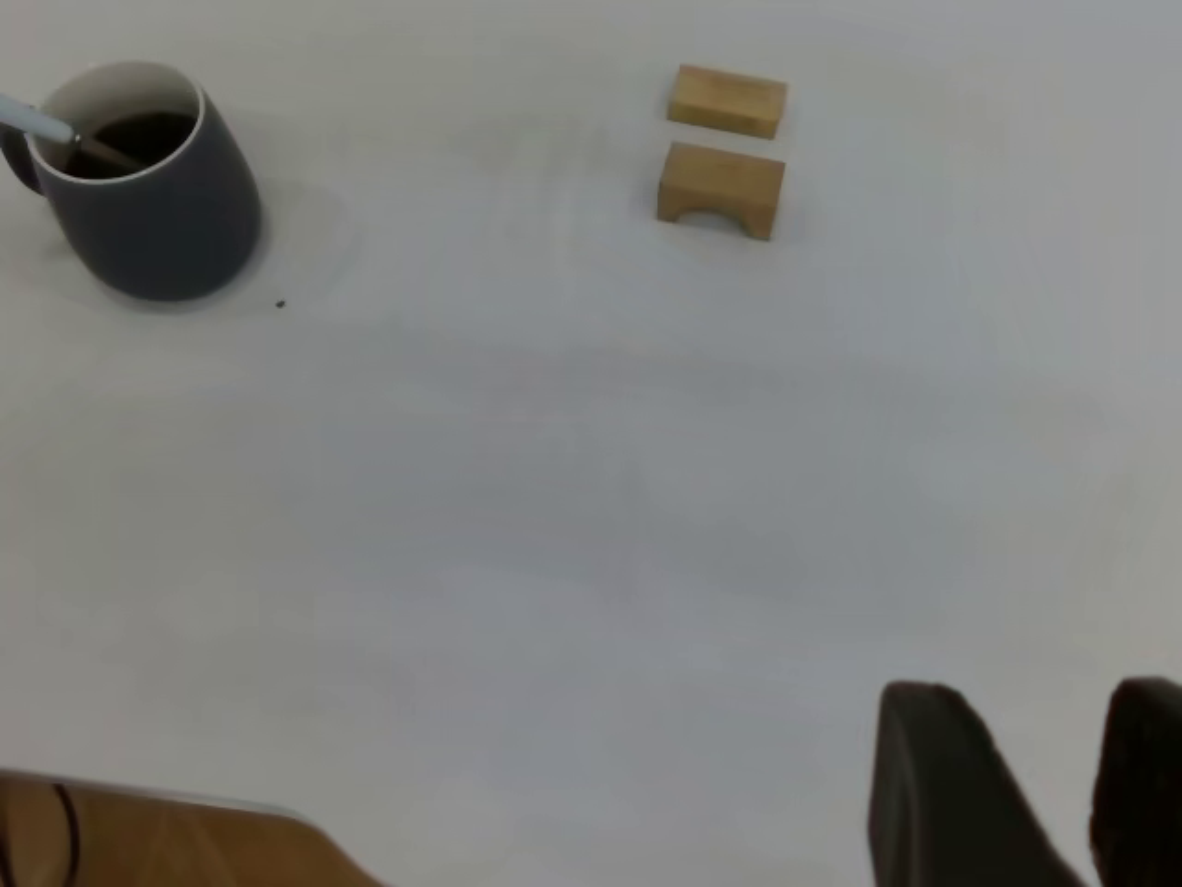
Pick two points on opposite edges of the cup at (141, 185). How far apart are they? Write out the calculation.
True size: about 9.3 cm
Endpoints: (69, 241), (224, 123)
Apparent size = sqrt((224 - 69)^2 + (241 - 123)^2) = 195 px
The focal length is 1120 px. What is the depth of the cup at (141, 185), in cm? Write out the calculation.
Distance from the camera = focal length * true size / apparent size = 1120 * 9.3 / 195 = 53.4 cm
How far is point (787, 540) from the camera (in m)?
0.510
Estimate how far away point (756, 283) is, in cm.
57.8
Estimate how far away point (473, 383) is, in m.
0.547
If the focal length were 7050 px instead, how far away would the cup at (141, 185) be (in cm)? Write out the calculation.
Distance from the camera = focal length * true size / apparent size = 7050 * 9.3 / 195 = 336.2 cm
